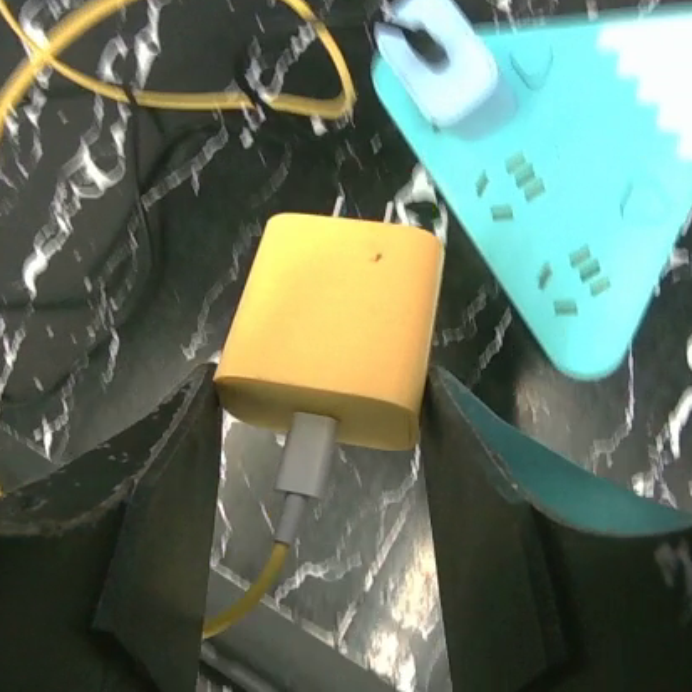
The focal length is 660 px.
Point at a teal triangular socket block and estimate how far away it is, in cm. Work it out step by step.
Position in the image: (593, 173)
Endpoints: (561, 19), (605, 375)
Apparent span = √((605 − 561)² + (375 − 19)²) = 359 px
Actual span ≈ 13.0 cm
Distance = focal length × actual span ÷ apparent span = 660 × 13.0 ÷ 359 = 23.9 cm
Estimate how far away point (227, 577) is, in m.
0.287
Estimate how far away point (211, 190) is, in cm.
30.6
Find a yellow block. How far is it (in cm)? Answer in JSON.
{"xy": [330, 327], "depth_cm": 13.1}
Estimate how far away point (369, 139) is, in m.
0.293
